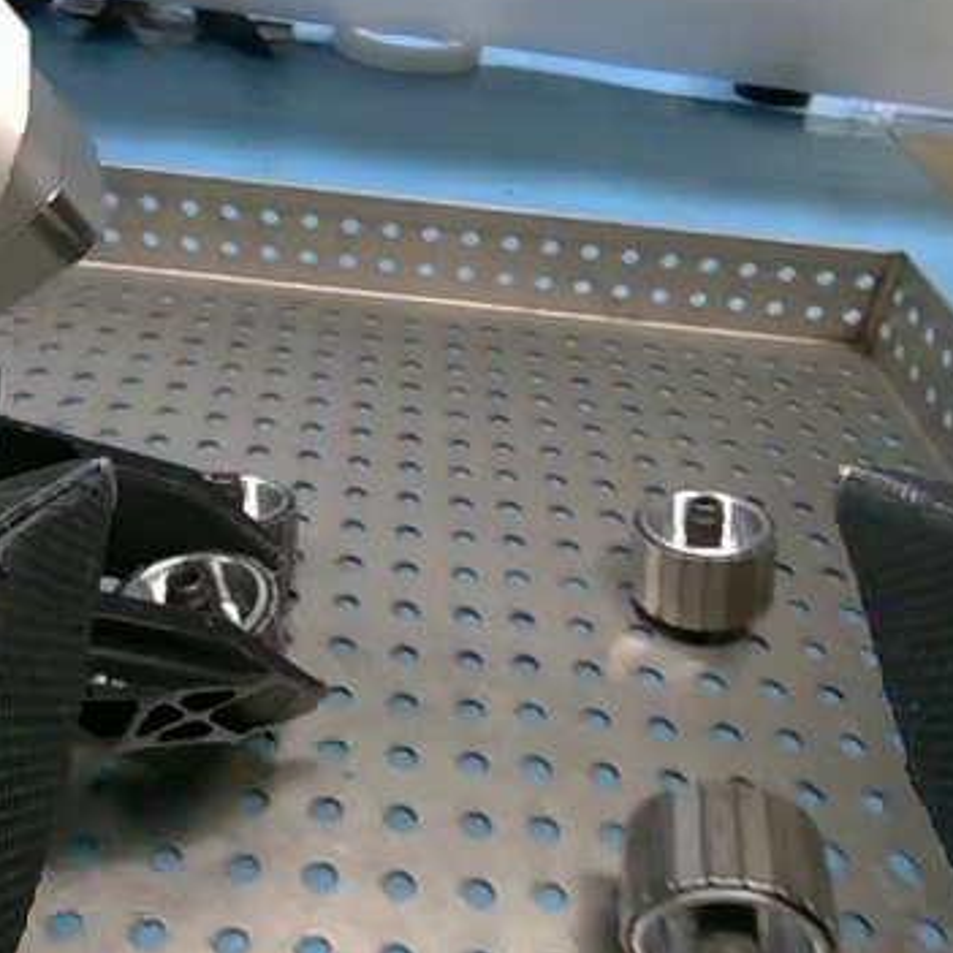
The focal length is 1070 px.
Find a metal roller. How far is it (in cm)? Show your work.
Position in the image: (726, 889)
Edges: (623, 897), (832, 897)
Apparent size = 832 - 623 = 209 px
Physical size ≈ 3.3 cm
Distance from the camera = focal length × physical size / apparent size = 1070 × 3.3 / 209 = 16.9 cm
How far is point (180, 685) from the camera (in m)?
0.187
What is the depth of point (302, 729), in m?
0.221
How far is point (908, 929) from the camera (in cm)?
19.5
